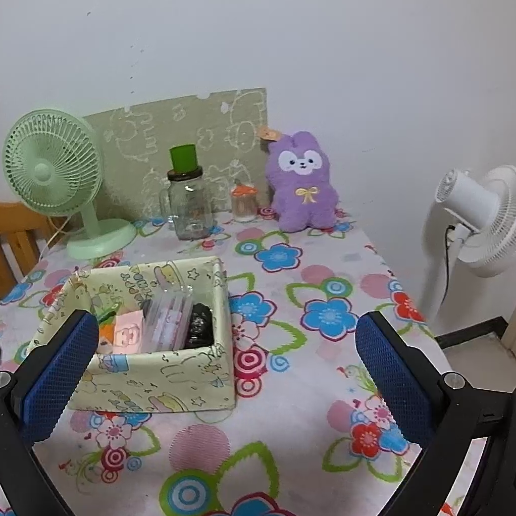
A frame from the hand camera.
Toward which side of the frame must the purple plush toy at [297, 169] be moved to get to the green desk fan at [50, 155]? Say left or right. left
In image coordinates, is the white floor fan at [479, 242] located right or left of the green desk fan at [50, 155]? right
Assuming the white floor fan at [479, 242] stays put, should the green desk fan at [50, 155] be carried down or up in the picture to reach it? down
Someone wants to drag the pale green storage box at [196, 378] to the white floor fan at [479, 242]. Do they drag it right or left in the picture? right
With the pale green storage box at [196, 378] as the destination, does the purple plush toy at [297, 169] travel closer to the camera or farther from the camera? closer
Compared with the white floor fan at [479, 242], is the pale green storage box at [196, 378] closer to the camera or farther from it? closer
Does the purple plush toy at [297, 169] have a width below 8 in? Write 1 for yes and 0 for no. 1
